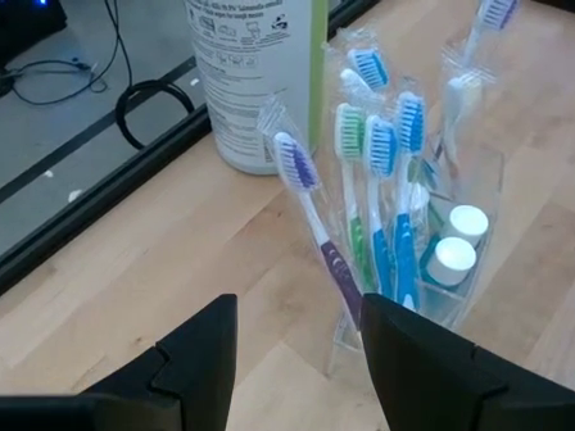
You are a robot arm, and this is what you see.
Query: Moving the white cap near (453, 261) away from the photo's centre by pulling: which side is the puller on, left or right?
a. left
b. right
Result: b.
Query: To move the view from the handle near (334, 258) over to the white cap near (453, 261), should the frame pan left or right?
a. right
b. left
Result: a.
